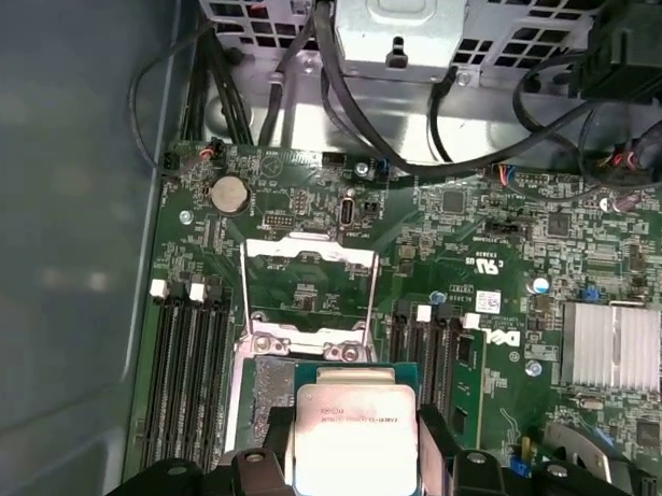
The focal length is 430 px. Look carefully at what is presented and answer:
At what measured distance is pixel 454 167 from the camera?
0.752 ft

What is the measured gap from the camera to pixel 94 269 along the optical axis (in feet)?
0.62

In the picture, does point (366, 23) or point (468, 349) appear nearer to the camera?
point (366, 23)

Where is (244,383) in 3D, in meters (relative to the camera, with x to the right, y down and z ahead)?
(-0.046, 0.072, 0.225)

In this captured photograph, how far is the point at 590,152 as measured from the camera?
0.796 feet

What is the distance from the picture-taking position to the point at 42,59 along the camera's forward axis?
0.477 ft

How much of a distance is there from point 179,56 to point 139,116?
58mm

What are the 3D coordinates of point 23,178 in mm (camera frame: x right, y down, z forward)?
(-103, -23, 141)

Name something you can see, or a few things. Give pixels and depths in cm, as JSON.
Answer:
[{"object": "cpu cover", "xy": [308, 245], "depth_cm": 23.4}]

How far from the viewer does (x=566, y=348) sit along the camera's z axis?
221mm

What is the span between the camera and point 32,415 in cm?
15.6

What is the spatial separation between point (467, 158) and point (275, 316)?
5.65 inches

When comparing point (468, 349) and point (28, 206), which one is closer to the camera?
point (28, 206)

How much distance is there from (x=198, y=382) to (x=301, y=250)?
0.292 ft

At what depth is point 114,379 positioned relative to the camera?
0.21 metres

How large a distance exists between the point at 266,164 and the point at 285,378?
0.12 meters

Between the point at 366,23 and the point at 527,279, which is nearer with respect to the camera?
the point at 366,23

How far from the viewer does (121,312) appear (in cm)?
21.3
